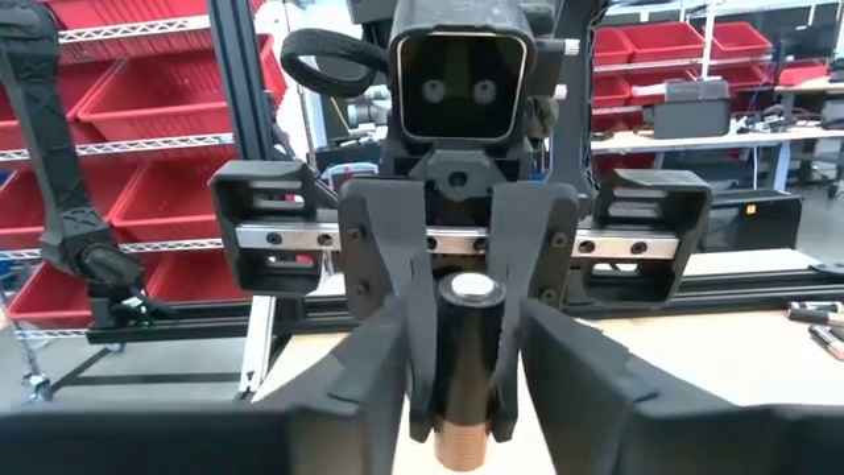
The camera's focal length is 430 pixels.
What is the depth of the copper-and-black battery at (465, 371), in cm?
9.2
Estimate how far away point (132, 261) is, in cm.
55.7
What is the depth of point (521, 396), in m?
0.399
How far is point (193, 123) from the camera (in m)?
1.247
